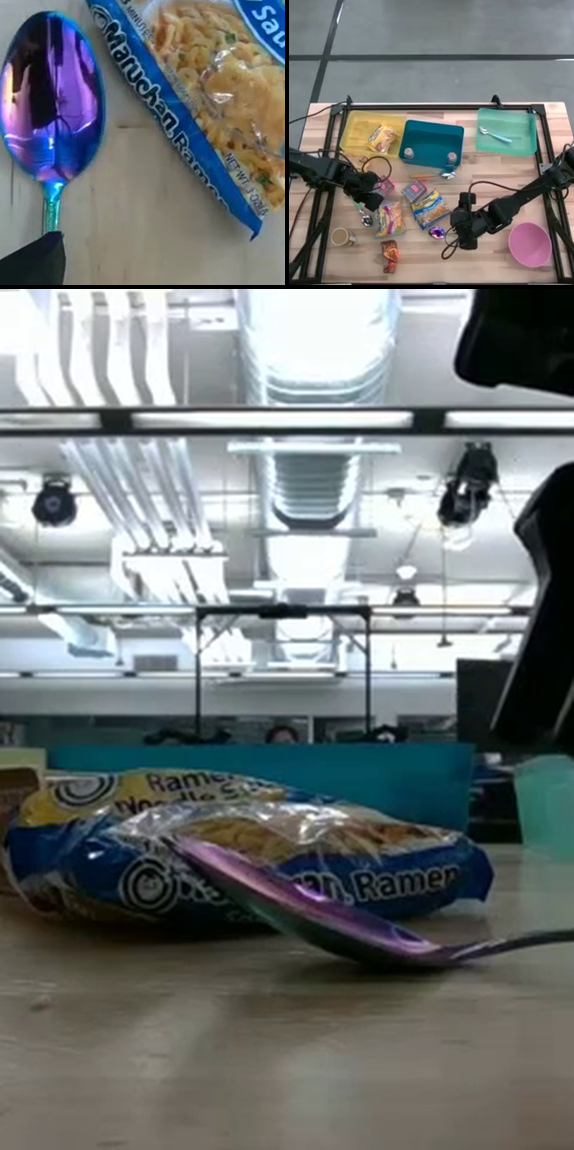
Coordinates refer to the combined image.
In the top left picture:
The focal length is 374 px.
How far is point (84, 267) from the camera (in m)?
0.153
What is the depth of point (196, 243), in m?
0.161
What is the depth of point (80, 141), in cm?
14.7
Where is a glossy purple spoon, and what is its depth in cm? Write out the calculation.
Location: (53, 99)
Edges: (0, 122), (103, 122)
Apparent span = 103 - 0 = 103 px
True span ≈ 4.0 cm
Depth = focal length × true span / apparent span = 374 × 4.0 / 103 = 14.5 cm
